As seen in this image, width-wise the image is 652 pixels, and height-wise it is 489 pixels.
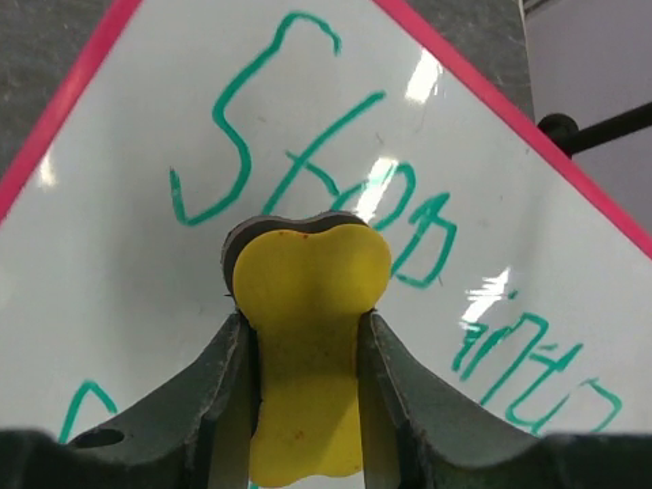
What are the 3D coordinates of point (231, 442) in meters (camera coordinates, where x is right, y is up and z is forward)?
(-0.014, -0.030, 0.087)

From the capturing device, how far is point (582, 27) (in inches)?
22.68

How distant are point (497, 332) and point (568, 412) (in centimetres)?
5.9

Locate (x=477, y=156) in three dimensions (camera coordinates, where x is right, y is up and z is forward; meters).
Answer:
(0.050, 0.029, 0.194)

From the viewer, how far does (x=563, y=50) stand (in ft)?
1.944

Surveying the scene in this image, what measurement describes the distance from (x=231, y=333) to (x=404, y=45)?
10.2 centimetres

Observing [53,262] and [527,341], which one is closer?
[53,262]

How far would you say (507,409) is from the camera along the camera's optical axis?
0.242 metres

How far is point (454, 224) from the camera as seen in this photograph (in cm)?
20.2

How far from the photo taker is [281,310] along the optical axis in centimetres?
13.4

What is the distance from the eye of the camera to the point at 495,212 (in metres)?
0.204

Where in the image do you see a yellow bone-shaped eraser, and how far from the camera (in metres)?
(309,326), 0.137 metres

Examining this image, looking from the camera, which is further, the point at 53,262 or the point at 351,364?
the point at 53,262

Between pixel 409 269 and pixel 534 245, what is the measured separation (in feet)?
0.154

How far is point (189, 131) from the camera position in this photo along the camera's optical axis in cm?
17.2

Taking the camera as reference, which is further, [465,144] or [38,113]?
[38,113]

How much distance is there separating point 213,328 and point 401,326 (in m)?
0.068

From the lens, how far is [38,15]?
1.038 ft
